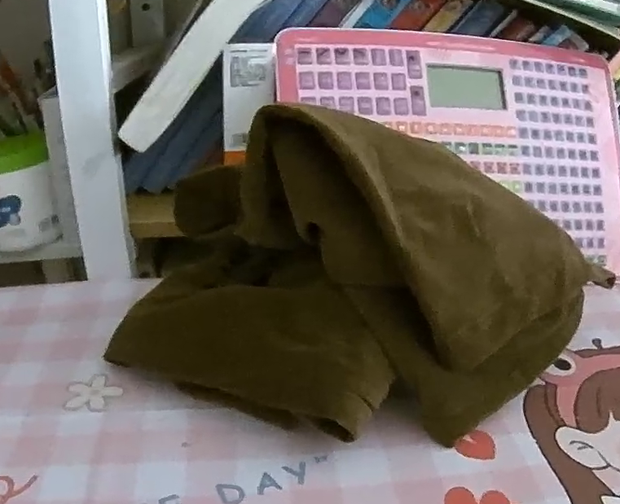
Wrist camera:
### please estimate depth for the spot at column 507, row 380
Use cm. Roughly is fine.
~33 centimeters

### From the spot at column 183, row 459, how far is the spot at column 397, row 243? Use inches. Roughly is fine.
~6 inches

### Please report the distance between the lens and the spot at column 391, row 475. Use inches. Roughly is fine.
~12 inches

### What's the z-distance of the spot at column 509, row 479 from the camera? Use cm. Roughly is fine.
~29 centimeters

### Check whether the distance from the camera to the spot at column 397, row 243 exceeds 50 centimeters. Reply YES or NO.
NO

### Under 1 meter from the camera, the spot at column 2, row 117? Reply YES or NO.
YES

